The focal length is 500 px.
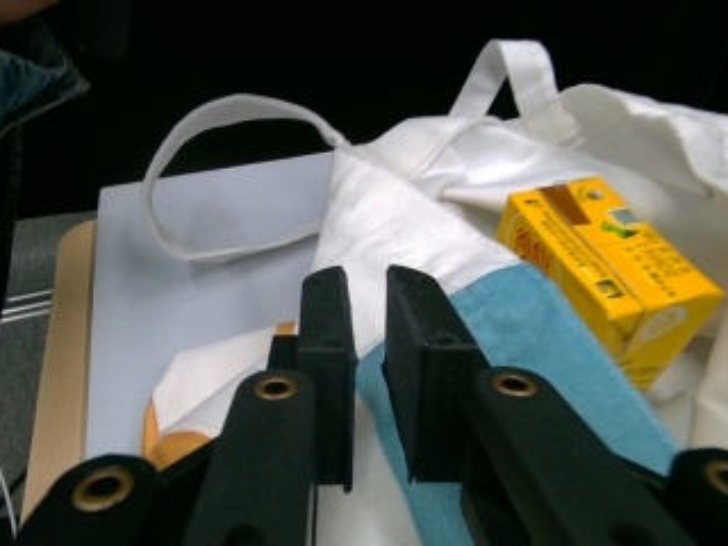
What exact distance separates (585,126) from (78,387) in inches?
12.08

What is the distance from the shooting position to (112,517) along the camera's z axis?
5.0 centimetres

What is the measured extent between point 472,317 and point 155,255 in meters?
0.255

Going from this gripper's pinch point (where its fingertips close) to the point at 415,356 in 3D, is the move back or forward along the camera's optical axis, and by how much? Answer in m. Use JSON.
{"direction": "back", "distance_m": 0.034}

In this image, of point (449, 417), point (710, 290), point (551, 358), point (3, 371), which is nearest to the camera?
point (449, 417)

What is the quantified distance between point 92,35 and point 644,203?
278 millimetres

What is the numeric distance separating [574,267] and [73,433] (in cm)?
23.8

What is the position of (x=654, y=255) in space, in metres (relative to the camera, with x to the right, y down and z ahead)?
(0.093, -0.006, 0.166)

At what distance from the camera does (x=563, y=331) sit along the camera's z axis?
102mm

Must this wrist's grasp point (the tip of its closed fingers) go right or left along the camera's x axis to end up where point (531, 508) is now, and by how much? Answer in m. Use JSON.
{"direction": "right", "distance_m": 0.018}

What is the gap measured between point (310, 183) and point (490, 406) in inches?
12.70

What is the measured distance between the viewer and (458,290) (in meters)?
0.122

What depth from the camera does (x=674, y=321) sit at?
0.160 metres

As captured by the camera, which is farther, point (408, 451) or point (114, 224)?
point (114, 224)

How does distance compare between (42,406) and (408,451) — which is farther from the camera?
(42,406)

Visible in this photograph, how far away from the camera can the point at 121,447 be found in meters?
0.223

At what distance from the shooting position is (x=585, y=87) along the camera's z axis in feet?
0.856

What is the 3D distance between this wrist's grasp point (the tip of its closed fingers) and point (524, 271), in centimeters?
4.0

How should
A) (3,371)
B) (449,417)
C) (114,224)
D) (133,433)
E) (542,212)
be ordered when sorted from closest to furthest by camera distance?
(449,417) → (542,212) → (133,433) → (114,224) → (3,371)

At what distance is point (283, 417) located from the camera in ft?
0.203

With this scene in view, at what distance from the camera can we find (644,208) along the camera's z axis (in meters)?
0.230

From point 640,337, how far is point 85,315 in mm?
287

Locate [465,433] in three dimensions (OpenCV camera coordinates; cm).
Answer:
(1.5, 2.4, 7.7)

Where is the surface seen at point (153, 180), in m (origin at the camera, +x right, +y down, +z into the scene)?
(-0.108, -0.048, 0.246)

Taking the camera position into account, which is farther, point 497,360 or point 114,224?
point 114,224

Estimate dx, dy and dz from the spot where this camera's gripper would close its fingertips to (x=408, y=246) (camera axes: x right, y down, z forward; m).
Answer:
(0.015, -0.015, 0.055)

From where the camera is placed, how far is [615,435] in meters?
0.089
